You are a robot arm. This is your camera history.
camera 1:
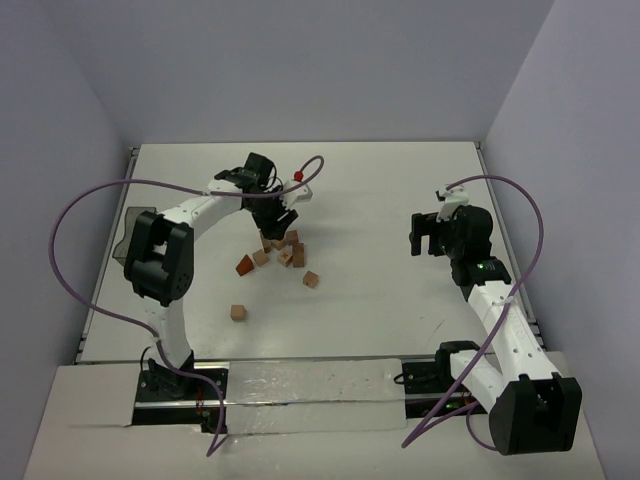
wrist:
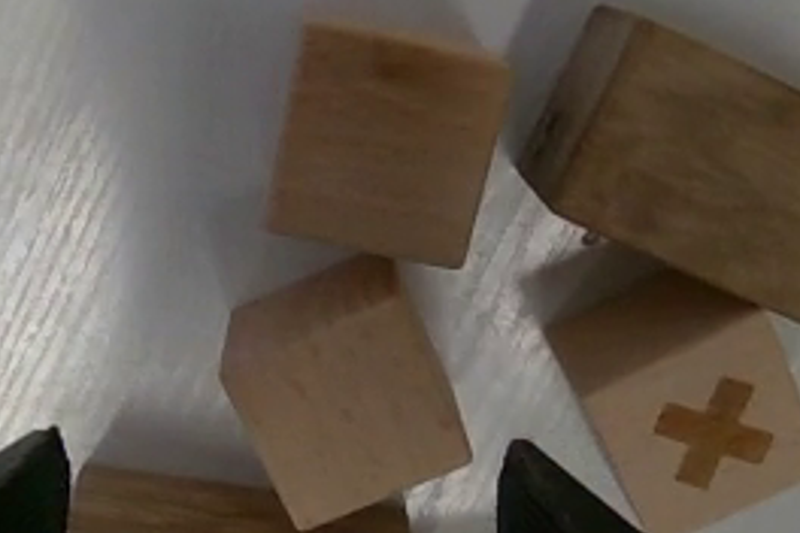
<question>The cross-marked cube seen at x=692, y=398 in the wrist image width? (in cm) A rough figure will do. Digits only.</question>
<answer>3</answer>
